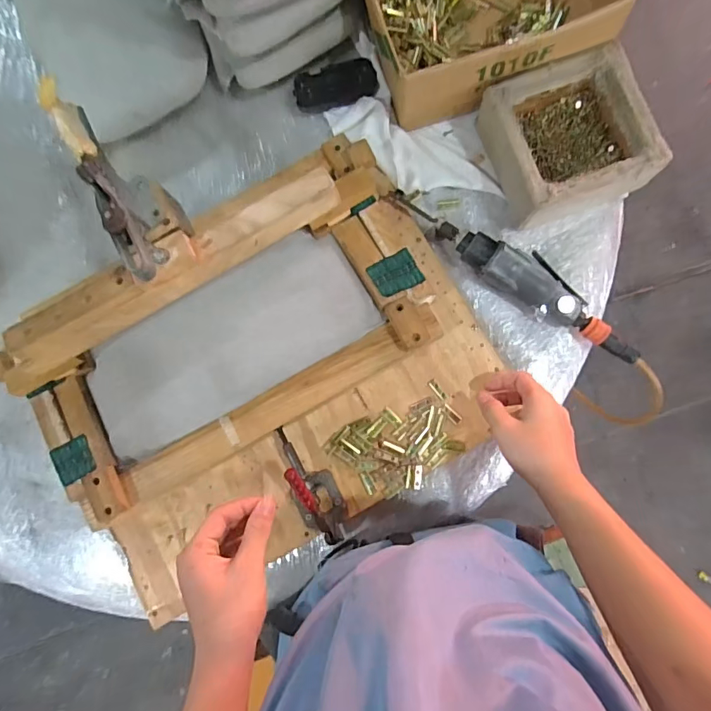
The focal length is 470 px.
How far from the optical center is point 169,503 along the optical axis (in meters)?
0.605

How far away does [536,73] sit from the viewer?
0.573 meters

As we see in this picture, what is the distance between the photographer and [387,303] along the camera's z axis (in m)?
0.561

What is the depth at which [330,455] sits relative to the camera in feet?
1.957

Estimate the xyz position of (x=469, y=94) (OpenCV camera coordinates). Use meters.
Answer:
(0.140, -0.320, 0.579)

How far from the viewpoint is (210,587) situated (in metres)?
0.389

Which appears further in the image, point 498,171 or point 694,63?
point 694,63

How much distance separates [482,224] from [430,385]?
22.8 cm

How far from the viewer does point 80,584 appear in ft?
2.079

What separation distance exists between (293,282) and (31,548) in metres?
0.505

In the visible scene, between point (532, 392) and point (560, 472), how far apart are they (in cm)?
9.1

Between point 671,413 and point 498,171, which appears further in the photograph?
point 671,413

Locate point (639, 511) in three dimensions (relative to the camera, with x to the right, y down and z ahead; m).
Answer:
(0.772, 0.424, 1.286)

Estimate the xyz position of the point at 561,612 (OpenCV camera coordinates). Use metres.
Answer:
(0.159, 0.199, 0.366)

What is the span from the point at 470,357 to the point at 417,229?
18.3 centimetres

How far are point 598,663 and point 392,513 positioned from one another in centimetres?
29.2

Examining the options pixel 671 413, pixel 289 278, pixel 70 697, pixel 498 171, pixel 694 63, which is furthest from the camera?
pixel 694 63

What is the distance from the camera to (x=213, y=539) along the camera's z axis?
16.23 inches

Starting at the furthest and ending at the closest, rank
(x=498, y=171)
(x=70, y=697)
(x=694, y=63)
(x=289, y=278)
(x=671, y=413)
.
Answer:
(x=694, y=63) > (x=70, y=697) > (x=671, y=413) > (x=498, y=171) > (x=289, y=278)

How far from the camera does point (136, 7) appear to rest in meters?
0.572

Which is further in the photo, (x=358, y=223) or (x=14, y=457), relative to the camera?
(x=14, y=457)

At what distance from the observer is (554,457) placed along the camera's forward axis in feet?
1.490

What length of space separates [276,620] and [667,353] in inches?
52.63
